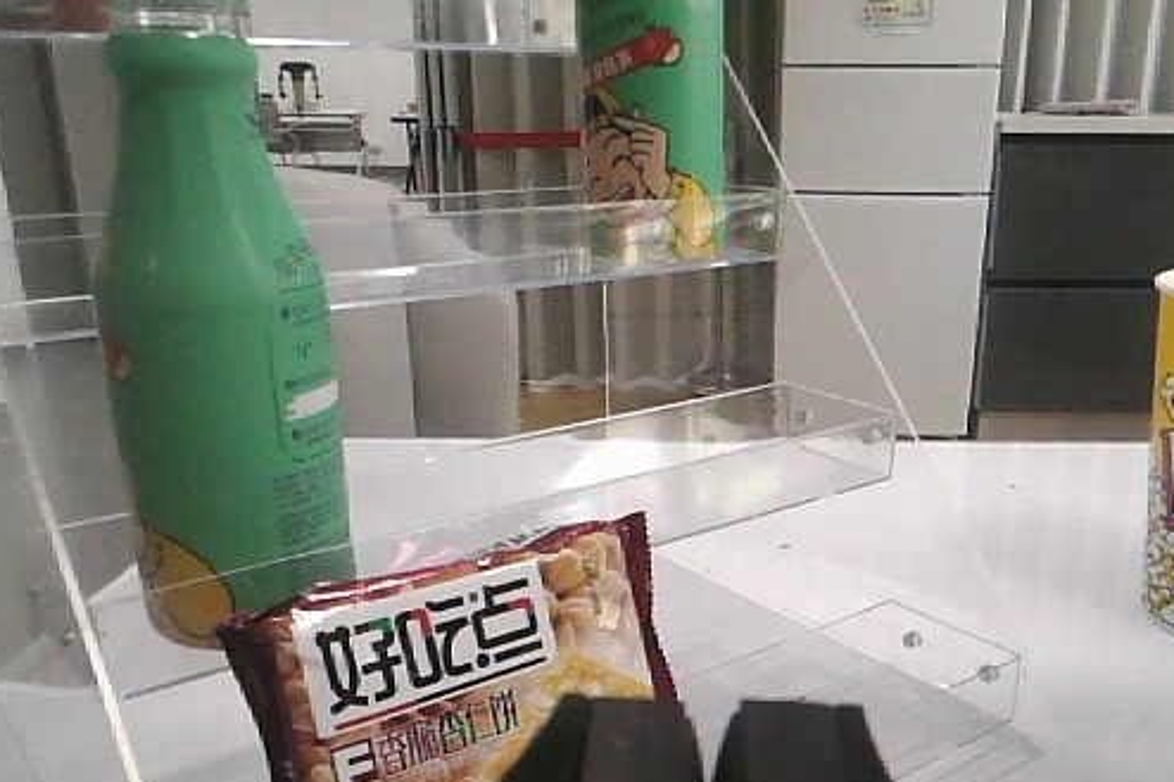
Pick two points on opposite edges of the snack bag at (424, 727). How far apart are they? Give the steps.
Actual span: about 13.3 cm
Endpoints: (272, 769), (664, 662)
Span in pixels = sqrt((664 - 272)^2 + (769 - 662)^2) = 406 px
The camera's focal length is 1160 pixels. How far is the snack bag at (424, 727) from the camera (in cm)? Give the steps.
Depth = focal length * actual span / span in pixels = 1160 * 13.3 / 406 = 38.0 cm
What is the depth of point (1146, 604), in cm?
63.4
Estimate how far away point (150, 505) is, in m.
0.355
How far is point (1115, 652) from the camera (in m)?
0.591
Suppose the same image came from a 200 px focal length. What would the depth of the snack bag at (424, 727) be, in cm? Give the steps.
Depth = focal length * actual span / span in pixels = 200 * 13.3 / 406 = 6.6 cm
